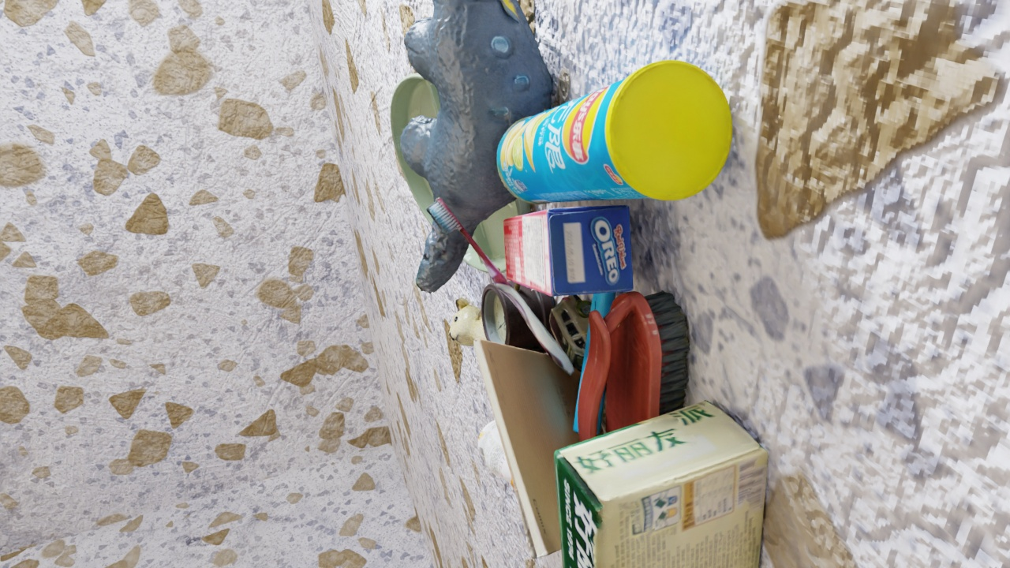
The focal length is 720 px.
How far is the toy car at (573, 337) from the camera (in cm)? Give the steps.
Edges: (585, 299), (576, 371)
Real span ≈ 6.2 cm
Span in pixels = √((585 - 576)² + (371 - 299)²) = 73 px
Depth = focal length × real span / span in pixels = 720 × 6.2 / 73 = 61.2 cm
